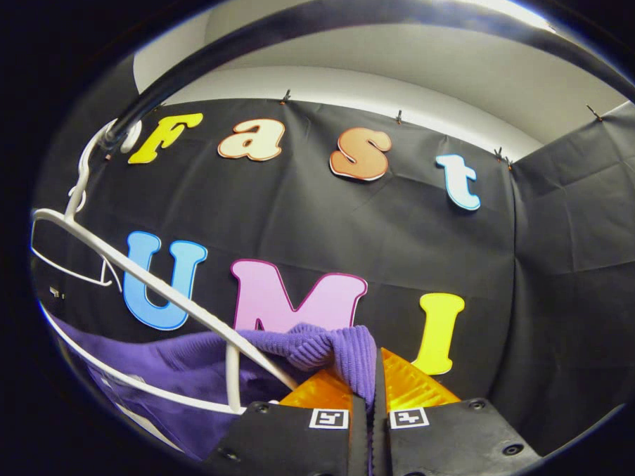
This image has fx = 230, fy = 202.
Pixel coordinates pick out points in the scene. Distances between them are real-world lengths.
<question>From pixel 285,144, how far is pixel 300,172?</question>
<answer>Roughly 15.0 centimetres.</answer>
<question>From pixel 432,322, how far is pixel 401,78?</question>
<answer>Roughly 223.5 centimetres.</answer>
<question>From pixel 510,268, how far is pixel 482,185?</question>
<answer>Roughly 38.5 centimetres.</answer>
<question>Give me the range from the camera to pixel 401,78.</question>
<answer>Roughly 148.8 centimetres.</answer>
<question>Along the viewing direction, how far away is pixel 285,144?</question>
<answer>68.8 centimetres, roughly.</answer>
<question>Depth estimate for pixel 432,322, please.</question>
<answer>Depth: 49.9 centimetres.</answer>
